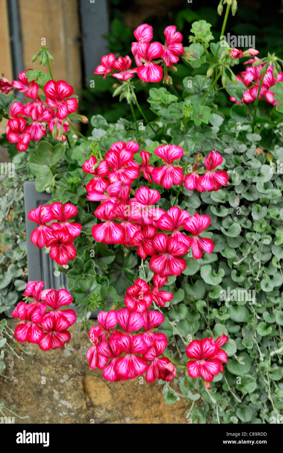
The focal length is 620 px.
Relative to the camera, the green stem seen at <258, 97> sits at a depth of thirty-four inches.
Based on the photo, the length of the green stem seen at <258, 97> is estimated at four inches.
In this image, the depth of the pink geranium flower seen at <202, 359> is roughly thirty inches.
